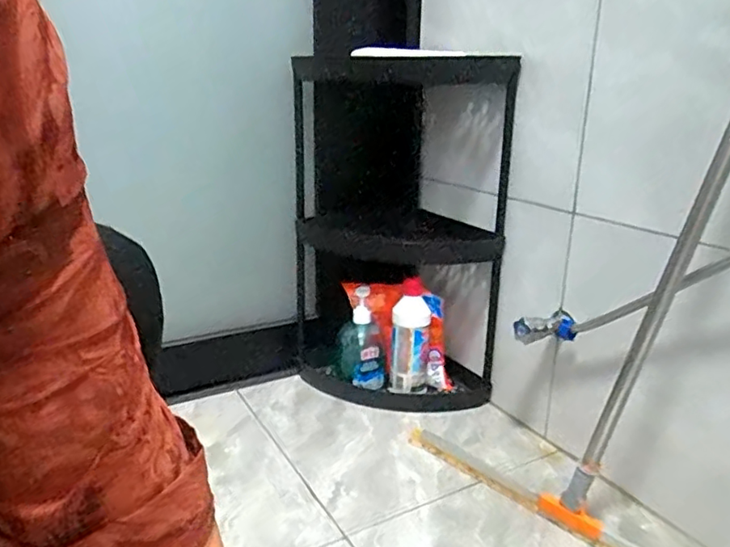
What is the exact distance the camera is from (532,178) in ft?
2.860

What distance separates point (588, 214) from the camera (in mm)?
773

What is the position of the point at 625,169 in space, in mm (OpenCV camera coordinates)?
(314, -126, 703)

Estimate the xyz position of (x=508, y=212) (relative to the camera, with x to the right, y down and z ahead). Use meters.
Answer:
(0.224, -0.096, 0.909)

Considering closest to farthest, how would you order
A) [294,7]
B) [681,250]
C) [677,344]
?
1. [681,250]
2. [677,344]
3. [294,7]

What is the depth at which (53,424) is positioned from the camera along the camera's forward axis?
8.97 inches

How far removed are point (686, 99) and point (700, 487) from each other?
0.444 meters

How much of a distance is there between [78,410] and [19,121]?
0.365 feet

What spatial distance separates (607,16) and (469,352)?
0.560 meters

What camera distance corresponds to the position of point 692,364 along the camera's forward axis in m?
0.670

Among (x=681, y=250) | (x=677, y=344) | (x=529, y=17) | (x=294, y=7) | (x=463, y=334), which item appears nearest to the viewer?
(x=681, y=250)

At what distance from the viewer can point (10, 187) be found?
200mm

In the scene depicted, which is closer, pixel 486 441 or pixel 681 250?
pixel 681 250

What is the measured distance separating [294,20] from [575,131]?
476mm

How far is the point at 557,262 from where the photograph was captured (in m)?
0.839

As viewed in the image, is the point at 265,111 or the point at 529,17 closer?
the point at 529,17

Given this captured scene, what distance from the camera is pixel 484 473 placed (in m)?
0.805

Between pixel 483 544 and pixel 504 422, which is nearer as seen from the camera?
pixel 483 544

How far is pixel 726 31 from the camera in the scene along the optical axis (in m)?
0.546

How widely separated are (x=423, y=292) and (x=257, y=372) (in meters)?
0.356

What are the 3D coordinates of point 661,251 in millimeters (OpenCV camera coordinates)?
(339, -25, 667)

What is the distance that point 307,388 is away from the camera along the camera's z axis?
3.407ft

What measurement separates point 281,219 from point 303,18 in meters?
0.324
